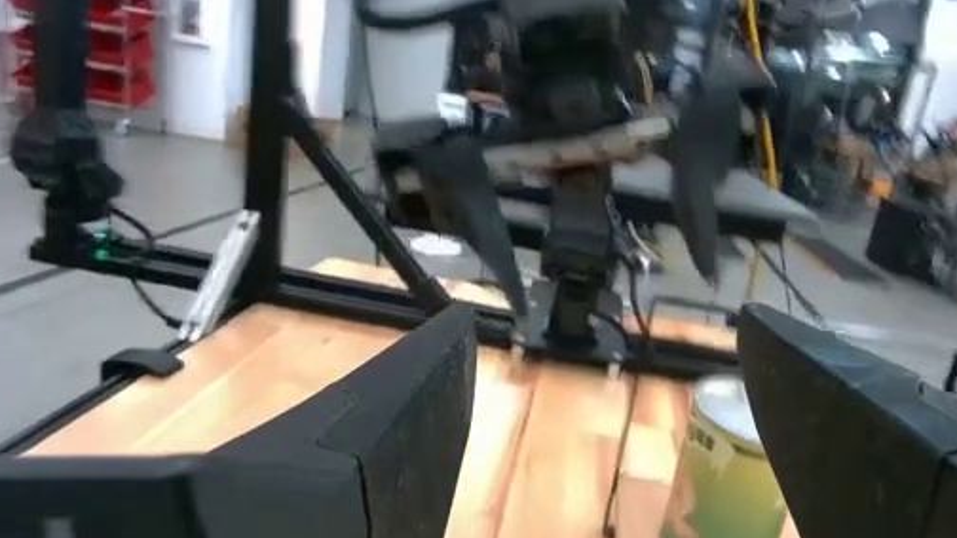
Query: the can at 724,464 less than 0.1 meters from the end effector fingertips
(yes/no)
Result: No.
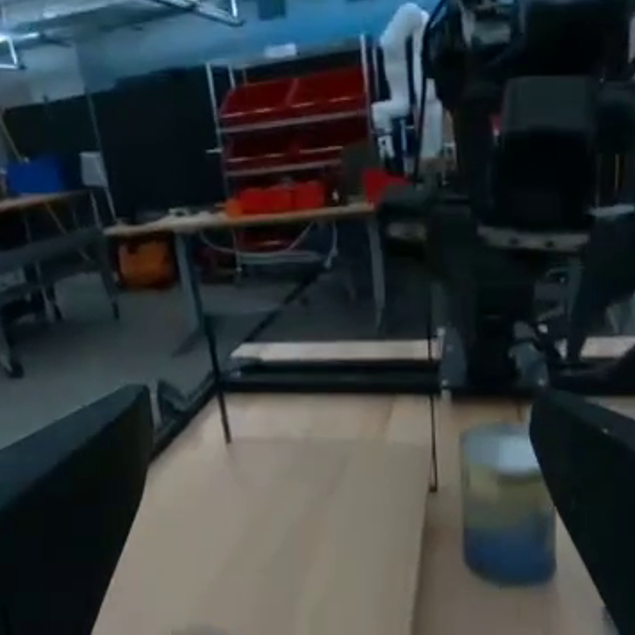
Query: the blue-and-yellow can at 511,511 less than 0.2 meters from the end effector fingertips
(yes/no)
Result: No.
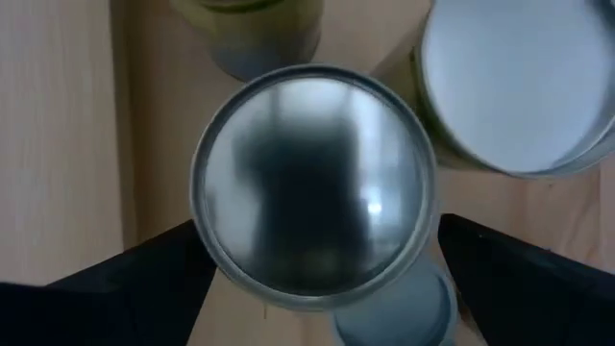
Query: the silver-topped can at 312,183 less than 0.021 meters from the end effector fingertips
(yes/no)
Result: No.
